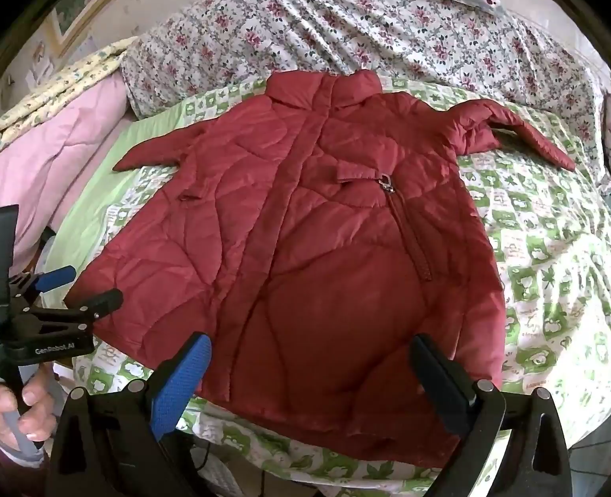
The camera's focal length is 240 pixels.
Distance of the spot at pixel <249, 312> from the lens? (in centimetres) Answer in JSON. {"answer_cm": 21.6}
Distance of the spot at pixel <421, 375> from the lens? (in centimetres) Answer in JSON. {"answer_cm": 8.4}
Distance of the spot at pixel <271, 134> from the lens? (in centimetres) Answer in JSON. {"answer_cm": 40.8}
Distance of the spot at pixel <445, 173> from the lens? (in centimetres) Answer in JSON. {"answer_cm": 26.1}
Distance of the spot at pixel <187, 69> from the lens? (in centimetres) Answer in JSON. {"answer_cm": 52.7}
